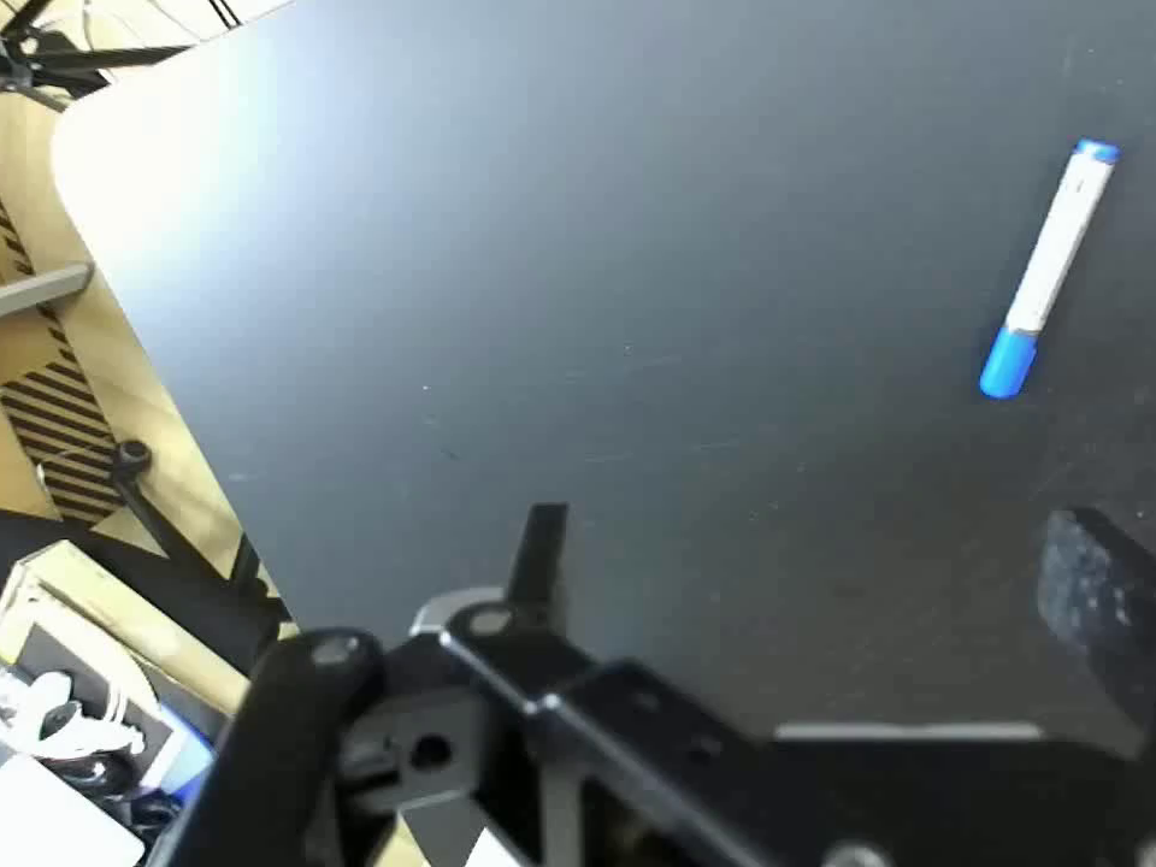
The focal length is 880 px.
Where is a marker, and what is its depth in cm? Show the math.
Location: (1056, 258)
Endpoints: (993, 398), (1100, 141)
Size in pixels = √((1100 − 993)² + (398 − 141)²) = 278 px
Real size ≈ 13.3 cm
Depth = focal length × real size ÷ size in pixels = 880 × 13.3 ÷ 278 = 42.1 cm
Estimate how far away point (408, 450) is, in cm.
59.1
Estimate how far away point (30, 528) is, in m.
1.223
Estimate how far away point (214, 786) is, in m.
0.086
